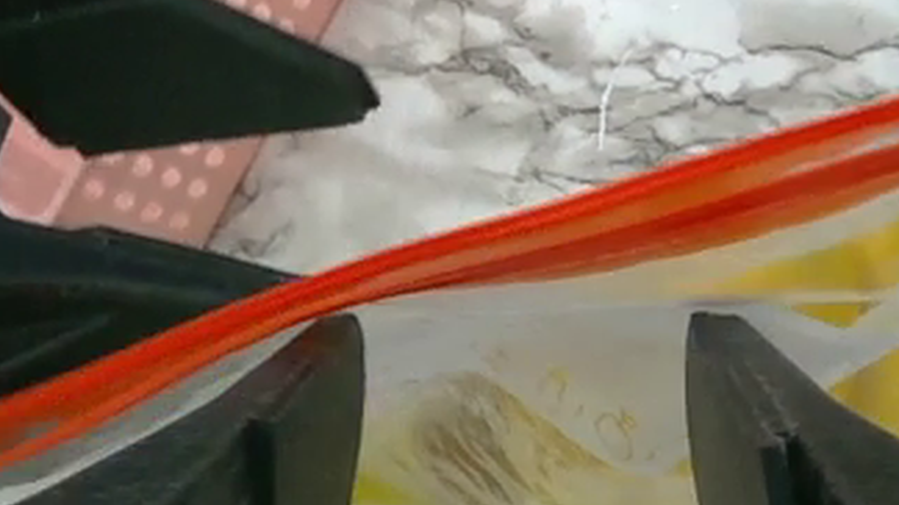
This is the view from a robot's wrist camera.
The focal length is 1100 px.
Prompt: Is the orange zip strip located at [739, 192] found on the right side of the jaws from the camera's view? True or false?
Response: True

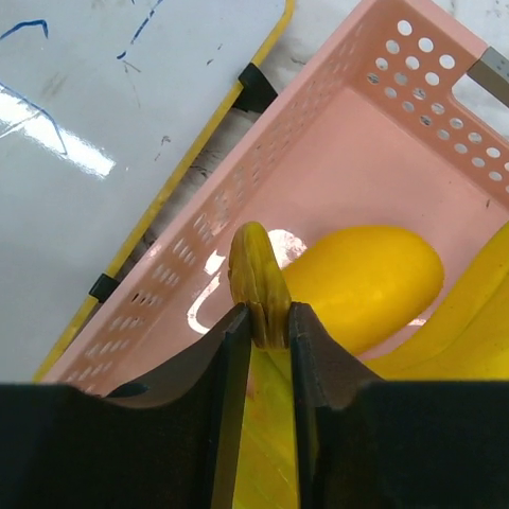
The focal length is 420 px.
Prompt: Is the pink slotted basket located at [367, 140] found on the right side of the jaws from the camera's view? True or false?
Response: True

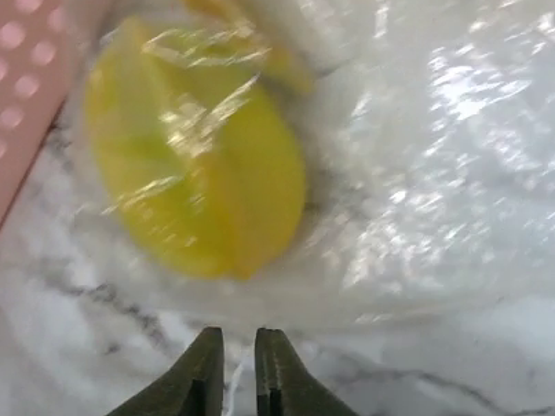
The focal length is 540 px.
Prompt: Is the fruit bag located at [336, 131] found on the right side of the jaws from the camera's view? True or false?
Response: True

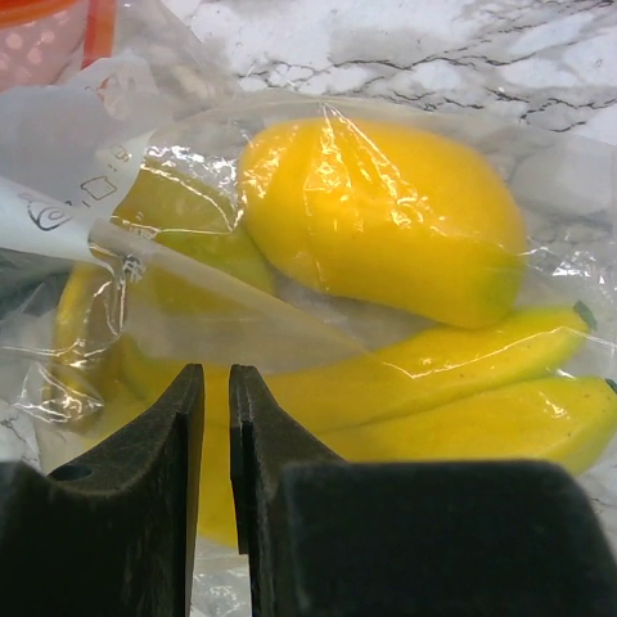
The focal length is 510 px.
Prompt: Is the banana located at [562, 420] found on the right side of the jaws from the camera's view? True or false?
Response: True

